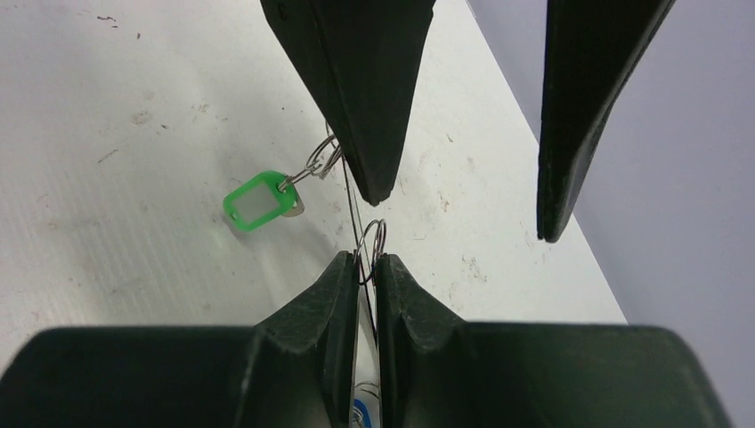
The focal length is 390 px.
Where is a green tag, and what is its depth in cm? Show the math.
Pixel: (255, 202)
Opposite edges: (248, 181), (272, 219)
Apparent size = sqrt((272 - 248)^2 + (219 - 181)^2) = 45 px
True size ≈ 2.1 cm
Depth = focal length * true size / apparent size = 390 * 2.1 / 45 = 18.2 cm
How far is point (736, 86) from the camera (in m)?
0.498
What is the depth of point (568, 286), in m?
0.493
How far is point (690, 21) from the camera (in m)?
0.517
